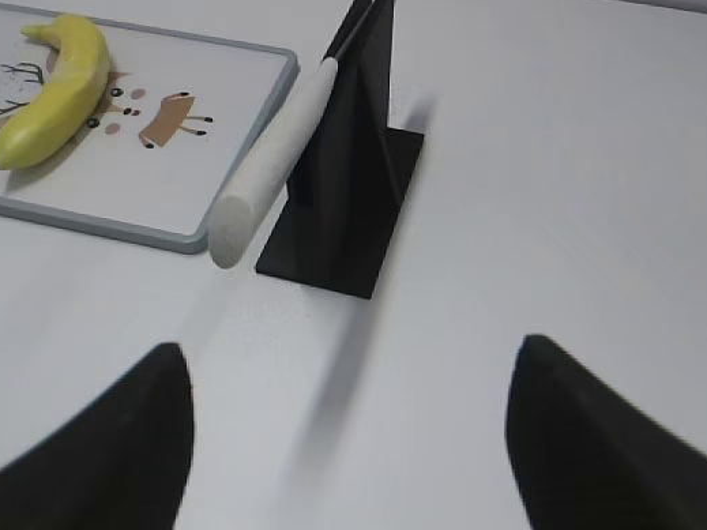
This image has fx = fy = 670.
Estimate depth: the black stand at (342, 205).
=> about 41.4 centimeters
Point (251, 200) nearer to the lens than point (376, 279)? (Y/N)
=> Y
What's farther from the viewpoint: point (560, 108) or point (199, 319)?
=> point (560, 108)
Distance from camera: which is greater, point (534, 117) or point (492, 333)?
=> point (534, 117)
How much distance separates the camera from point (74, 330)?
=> about 40.5 centimeters
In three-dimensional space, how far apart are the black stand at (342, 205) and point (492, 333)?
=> about 12.0 centimeters
